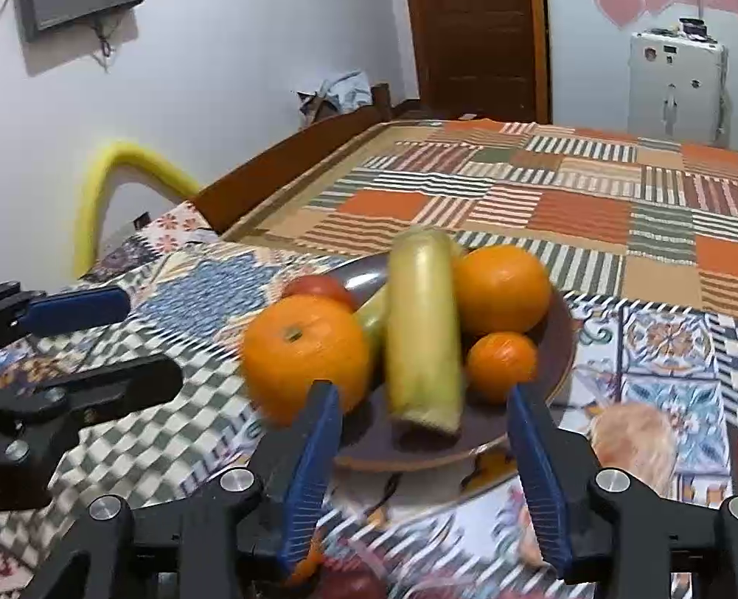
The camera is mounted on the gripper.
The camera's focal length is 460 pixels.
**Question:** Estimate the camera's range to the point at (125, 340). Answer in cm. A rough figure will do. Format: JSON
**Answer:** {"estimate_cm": 34}

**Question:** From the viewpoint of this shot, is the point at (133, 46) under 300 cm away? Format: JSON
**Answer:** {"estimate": true}

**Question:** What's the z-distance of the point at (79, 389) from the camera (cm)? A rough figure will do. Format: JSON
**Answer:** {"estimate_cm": 12}

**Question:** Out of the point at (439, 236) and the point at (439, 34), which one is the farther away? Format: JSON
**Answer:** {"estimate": "point at (439, 34)"}

